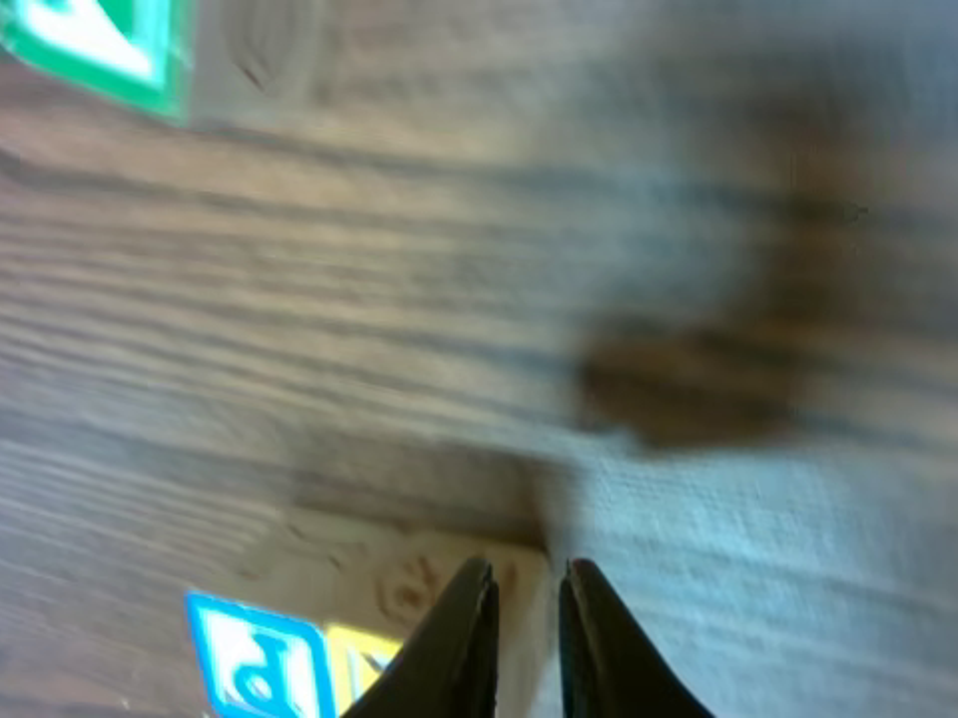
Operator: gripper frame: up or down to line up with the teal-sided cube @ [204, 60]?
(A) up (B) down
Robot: A
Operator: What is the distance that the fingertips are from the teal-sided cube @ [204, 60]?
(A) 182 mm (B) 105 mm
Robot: B
